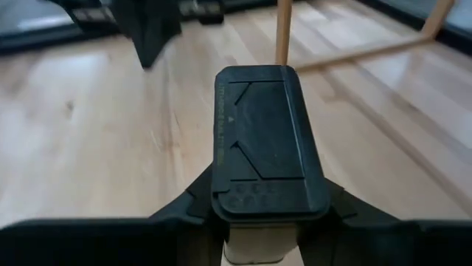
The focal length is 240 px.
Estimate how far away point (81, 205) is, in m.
0.22
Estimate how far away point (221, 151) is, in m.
0.08
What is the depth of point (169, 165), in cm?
24.0
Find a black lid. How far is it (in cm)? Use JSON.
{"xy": [269, 188], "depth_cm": 6.8}
